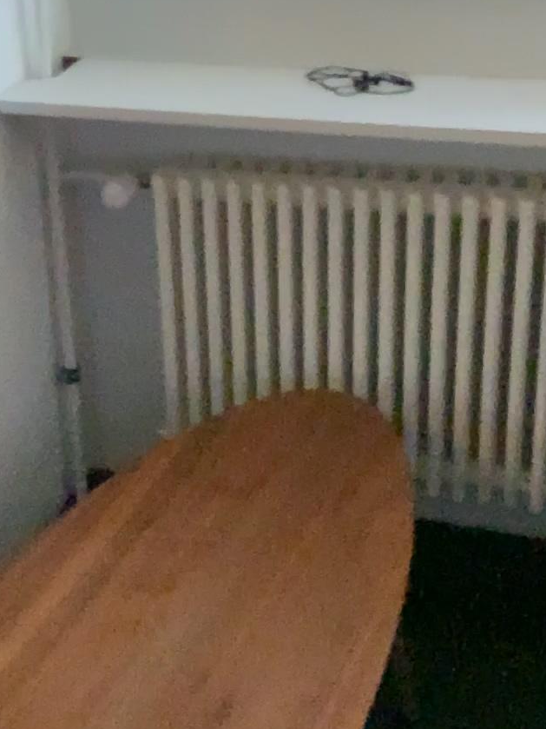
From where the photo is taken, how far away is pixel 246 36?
257cm

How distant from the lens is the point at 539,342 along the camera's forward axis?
8.13 feet

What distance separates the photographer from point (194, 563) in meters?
2.00

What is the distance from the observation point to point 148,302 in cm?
268

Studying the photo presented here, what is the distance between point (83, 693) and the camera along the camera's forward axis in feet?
5.71

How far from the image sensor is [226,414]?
8.14 feet

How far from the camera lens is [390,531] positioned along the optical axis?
2.07 meters

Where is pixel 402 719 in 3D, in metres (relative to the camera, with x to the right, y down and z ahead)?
(0.21, 0.57, 2.29)

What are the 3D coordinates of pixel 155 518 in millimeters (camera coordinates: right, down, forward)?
(-177, 230, 2100)

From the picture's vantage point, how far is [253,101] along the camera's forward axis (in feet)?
7.54

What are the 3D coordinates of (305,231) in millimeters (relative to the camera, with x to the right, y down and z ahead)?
(57, -235, 2469)

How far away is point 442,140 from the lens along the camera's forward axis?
2.27m
